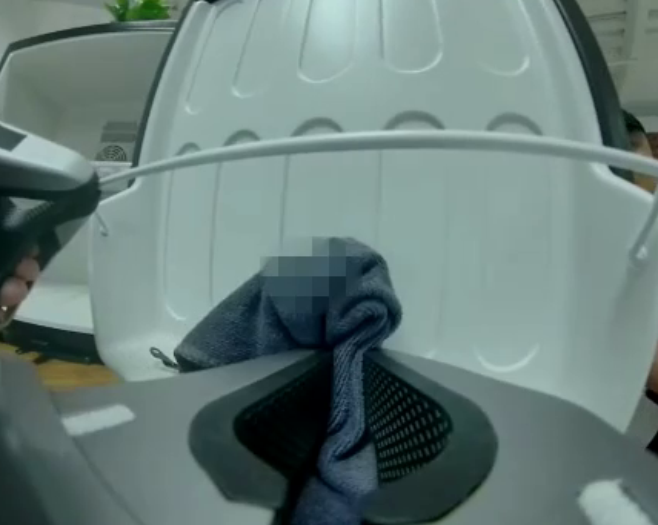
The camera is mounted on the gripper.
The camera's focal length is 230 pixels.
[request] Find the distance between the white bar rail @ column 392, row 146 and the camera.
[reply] Close to 121 millimeters.
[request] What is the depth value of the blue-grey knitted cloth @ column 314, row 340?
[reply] Approximately 110 millimeters.
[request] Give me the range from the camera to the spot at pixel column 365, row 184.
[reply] Maybe 128 millimeters.
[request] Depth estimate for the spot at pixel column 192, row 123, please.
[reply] The spot at pixel column 192, row 123 sits about 170 millimeters away.
